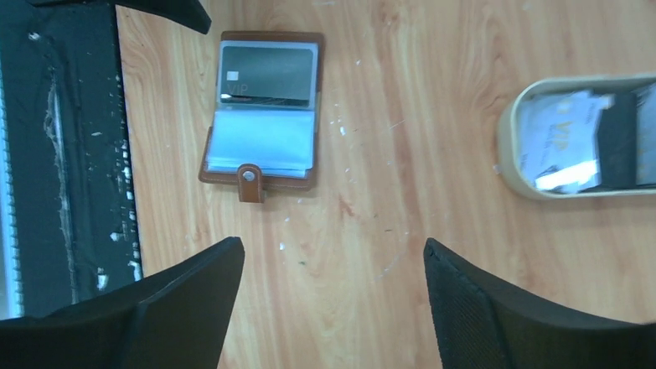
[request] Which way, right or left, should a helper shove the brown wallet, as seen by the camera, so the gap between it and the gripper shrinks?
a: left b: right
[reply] b
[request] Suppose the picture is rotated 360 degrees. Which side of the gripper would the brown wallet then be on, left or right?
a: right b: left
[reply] b
